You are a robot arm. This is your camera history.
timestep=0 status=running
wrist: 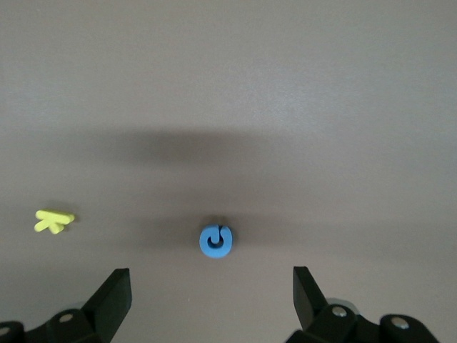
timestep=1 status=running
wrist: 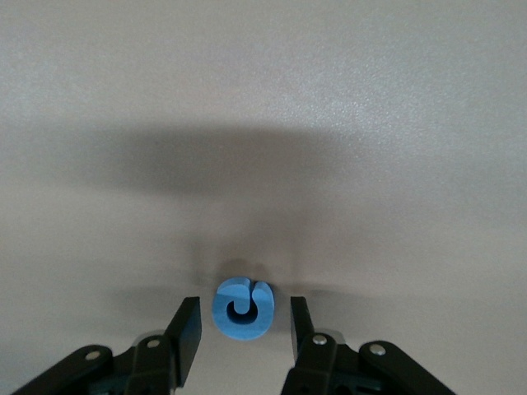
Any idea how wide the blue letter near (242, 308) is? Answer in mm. about 31 mm
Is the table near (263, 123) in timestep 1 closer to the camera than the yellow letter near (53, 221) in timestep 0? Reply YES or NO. YES
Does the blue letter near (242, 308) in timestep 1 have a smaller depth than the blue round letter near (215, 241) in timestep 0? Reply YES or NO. YES
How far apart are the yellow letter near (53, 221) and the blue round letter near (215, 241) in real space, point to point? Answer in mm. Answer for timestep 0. about 158 mm
